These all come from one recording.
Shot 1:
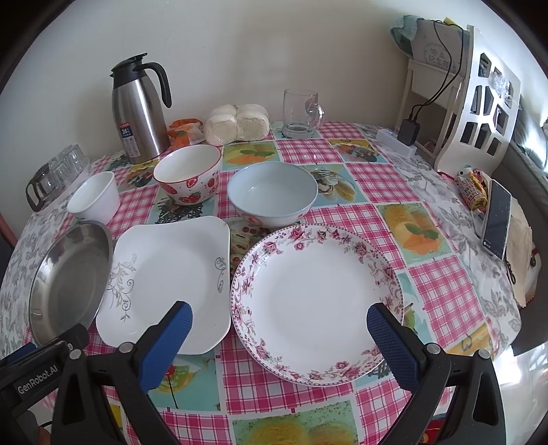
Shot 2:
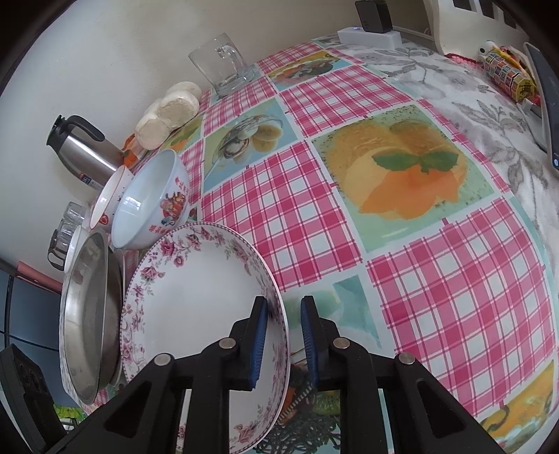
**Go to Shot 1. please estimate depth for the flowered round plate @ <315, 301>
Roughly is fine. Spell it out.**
Two hundred nineteen millimetres.

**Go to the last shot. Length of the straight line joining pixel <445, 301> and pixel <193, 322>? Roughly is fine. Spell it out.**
One hundred seventy-six millimetres.

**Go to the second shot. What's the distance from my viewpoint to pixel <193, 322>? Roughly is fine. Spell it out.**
One hundred fifty-three millimetres.

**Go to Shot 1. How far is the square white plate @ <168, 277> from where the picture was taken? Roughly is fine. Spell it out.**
Two hundred twenty-nine millimetres.

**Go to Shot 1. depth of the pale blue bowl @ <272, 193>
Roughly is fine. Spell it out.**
Two hundred ninety millimetres.

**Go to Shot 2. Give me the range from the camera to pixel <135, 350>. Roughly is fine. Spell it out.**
One hundred fifty-four millimetres.

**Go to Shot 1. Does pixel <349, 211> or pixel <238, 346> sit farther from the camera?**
Pixel <349, 211>.

